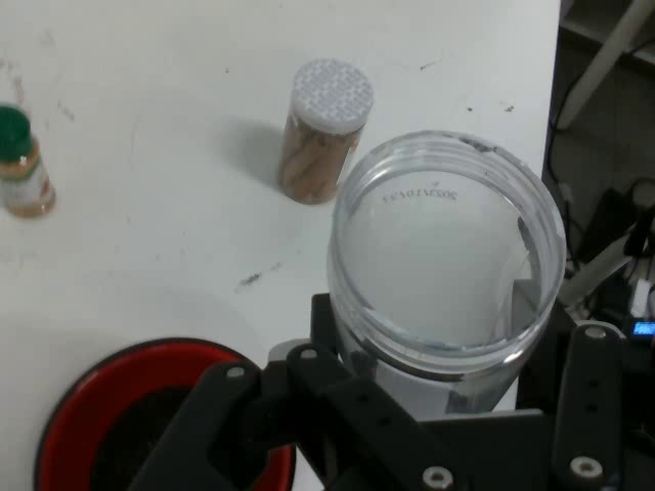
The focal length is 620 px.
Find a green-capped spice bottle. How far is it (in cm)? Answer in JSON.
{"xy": [26, 188], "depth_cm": 47.6}
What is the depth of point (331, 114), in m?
0.468
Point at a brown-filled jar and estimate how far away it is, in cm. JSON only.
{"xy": [333, 92], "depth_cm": 47.8}
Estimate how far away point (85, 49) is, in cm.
60.5
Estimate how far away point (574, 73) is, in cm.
154.7
